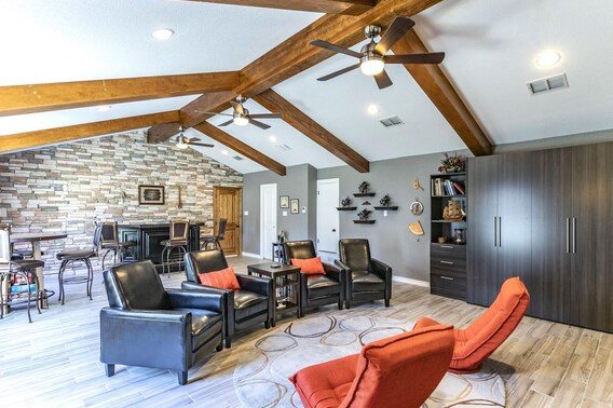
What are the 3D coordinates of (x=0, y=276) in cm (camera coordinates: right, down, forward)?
(-398, 95, 445)

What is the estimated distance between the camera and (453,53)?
367cm

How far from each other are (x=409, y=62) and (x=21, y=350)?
15.8 ft

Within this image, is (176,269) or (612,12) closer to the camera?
(612,12)

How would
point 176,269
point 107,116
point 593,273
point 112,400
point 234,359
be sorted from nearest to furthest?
point 112,400 → point 234,359 → point 593,273 → point 107,116 → point 176,269

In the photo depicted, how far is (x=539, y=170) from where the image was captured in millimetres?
4361

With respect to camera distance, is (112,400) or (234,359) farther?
(234,359)

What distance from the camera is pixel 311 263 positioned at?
4.95 meters

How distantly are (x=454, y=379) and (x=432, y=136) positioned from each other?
13.0 feet

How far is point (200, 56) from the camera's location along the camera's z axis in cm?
379

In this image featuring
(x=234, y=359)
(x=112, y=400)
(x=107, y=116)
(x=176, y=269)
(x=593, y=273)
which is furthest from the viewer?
(x=176, y=269)

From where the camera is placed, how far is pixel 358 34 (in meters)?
3.22

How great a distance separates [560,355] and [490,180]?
2.47 meters

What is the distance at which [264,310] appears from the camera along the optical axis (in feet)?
13.0

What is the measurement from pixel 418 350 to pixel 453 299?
4.22 meters

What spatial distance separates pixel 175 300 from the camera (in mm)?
3523

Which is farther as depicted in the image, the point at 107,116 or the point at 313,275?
the point at 107,116

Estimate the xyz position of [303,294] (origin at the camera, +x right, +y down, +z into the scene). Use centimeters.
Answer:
(-3, 122, 447)

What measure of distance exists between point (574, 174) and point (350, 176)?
14.2 feet

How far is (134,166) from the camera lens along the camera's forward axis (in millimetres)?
8517

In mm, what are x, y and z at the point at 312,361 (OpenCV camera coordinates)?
(62, 1519, 3181)

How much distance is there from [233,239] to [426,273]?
6.34m

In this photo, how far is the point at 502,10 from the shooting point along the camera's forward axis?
2.94 metres
